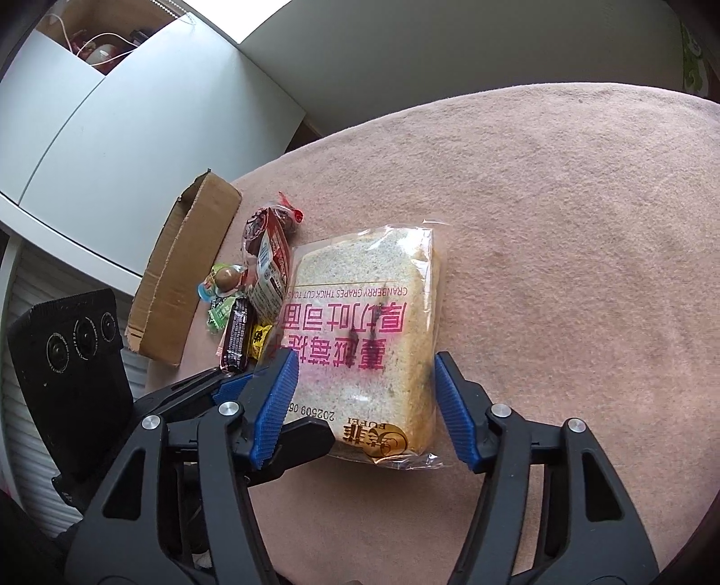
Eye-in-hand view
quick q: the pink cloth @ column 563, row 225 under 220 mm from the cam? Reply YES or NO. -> YES
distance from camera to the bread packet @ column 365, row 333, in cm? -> 11.7 cm
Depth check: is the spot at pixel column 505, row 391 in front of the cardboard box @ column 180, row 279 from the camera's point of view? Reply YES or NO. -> YES
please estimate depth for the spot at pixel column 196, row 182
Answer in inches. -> 13.6 in
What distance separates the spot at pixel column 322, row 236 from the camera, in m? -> 0.214 m
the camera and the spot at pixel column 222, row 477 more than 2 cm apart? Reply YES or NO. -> YES
